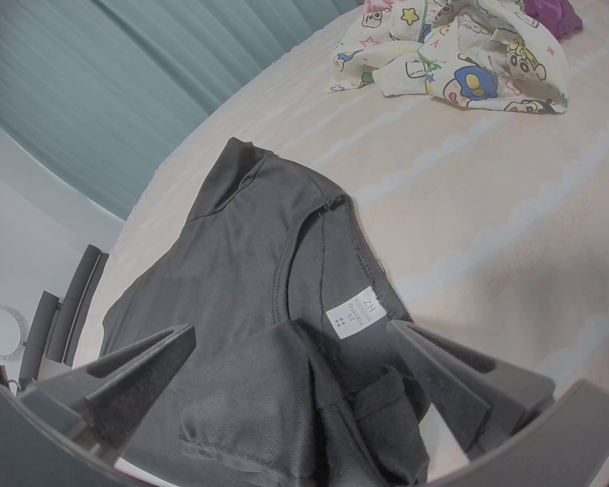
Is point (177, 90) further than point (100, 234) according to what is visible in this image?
No

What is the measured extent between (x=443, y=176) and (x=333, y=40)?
649 millimetres

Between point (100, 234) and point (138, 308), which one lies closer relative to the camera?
point (138, 308)

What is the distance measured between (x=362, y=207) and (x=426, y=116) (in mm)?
113

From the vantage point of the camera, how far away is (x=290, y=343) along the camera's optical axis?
118mm

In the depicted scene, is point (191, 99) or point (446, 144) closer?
point (446, 144)

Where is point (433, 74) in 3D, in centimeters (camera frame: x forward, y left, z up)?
(13.4, -11.8, 14.4)

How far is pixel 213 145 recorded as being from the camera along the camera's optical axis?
51.6 centimetres

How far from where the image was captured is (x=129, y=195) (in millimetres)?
1729

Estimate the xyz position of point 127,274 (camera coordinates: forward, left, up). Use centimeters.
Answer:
(43.4, 45.4, -9.1)

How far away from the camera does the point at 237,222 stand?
0.23 meters

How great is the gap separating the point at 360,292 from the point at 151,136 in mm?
1942

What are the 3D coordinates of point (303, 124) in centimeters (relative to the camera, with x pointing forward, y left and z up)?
(27.4, -0.1, 16.9)

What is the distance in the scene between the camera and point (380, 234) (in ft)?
0.47

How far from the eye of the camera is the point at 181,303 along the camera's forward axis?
226mm

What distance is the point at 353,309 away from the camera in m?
0.12

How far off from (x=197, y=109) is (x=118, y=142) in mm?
845

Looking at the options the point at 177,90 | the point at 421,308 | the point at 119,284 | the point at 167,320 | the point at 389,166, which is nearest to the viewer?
the point at 421,308

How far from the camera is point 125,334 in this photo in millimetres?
285

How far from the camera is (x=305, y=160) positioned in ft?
0.75

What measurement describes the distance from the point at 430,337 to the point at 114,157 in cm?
233.4

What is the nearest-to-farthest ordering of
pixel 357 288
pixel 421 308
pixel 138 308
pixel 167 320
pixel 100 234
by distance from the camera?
pixel 421 308
pixel 357 288
pixel 167 320
pixel 138 308
pixel 100 234

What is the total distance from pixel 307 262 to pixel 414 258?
0.241 feet
